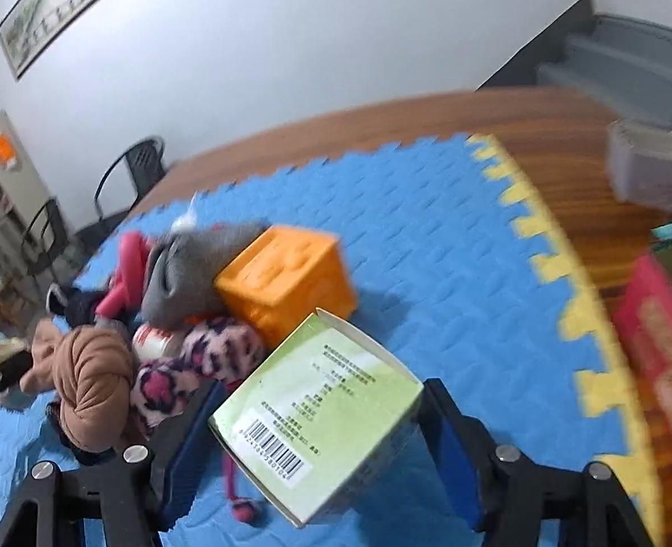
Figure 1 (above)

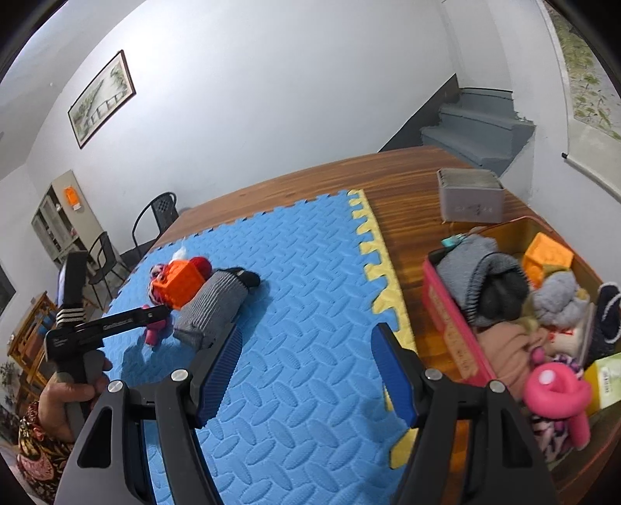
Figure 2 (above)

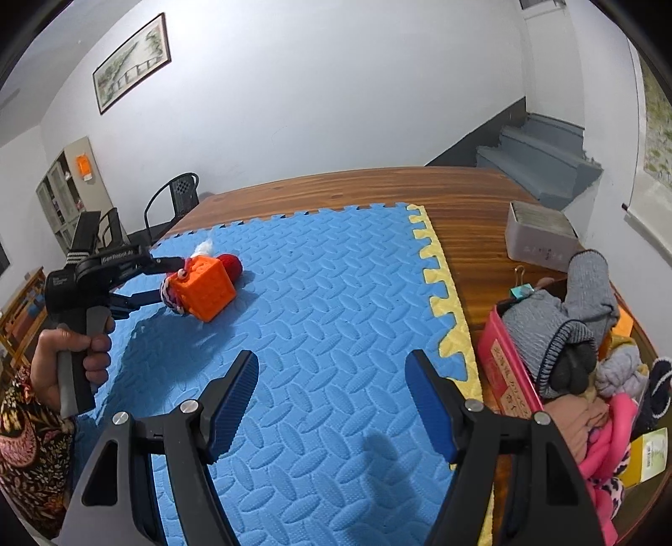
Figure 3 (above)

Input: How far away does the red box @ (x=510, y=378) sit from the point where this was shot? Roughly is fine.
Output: Roughly 6 inches.
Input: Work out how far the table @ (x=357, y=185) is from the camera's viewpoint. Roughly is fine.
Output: Roughly 23 inches.
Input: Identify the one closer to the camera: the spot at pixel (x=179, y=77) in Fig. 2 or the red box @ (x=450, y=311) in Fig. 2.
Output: The red box @ (x=450, y=311) in Fig. 2.
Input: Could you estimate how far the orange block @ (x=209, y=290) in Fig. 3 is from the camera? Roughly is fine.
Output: Roughly 10 inches.
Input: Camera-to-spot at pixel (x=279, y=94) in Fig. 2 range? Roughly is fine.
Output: Roughly 59 inches.
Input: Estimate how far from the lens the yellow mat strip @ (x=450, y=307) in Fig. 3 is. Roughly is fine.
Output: Roughly 9 inches.
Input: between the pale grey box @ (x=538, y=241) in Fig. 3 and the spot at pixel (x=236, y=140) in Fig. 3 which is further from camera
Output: The spot at pixel (x=236, y=140) in Fig. 3.
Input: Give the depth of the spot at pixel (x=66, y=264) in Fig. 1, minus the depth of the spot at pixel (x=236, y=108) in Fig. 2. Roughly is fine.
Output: 32 inches.
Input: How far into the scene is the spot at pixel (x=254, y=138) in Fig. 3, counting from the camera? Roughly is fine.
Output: Roughly 67 inches.
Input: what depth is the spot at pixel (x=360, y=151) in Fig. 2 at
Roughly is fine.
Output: Roughly 69 inches.
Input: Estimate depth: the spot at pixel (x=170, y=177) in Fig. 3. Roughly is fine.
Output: Roughly 77 inches.
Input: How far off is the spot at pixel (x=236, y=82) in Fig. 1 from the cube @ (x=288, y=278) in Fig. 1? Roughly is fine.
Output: Roughly 77 inches.
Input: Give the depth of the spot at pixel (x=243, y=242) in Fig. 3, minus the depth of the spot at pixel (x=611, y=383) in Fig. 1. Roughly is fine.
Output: 11 inches.
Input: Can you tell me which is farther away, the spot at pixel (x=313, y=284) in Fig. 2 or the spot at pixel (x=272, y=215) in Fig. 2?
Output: The spot at pixel (x=272, y=215) in Fig. 2.
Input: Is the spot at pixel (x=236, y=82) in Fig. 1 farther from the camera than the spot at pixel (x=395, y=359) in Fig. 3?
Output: Yes.
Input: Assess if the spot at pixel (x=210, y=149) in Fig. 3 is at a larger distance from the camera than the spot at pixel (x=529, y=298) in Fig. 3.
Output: Yes.
